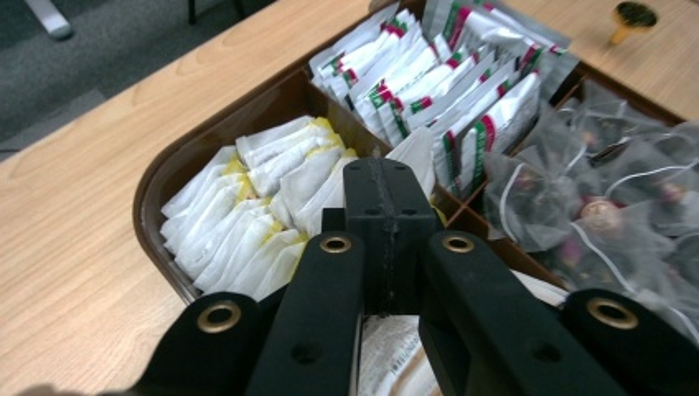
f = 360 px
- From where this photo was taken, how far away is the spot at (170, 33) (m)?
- 1.296 meters
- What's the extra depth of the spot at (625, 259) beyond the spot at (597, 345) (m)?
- 0.100 meters
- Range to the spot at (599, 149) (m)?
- 0.196 meters
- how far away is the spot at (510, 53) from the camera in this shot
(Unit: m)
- 0.216 meters
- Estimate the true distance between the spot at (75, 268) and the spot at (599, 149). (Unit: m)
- 0.314 meters
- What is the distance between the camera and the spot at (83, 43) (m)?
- 1.272 meters
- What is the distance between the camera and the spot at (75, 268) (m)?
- 0.217 meters
